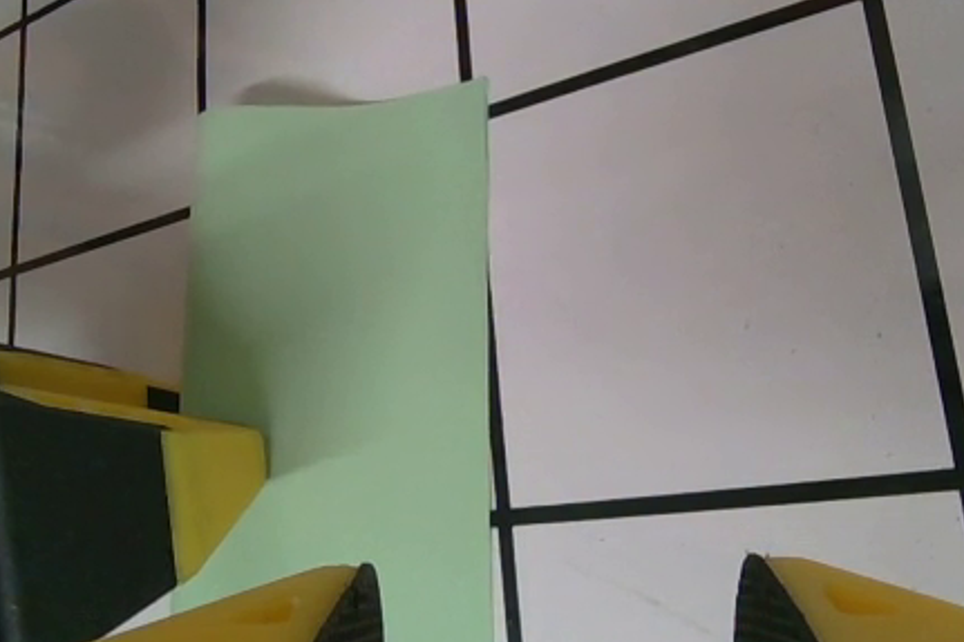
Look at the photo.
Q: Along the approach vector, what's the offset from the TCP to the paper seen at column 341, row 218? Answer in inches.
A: around 6.2 inches
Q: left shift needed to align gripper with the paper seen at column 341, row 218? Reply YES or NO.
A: YES
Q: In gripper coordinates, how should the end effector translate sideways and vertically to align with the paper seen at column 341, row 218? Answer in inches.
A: left: 2.3 inches / down: 0.8 inches
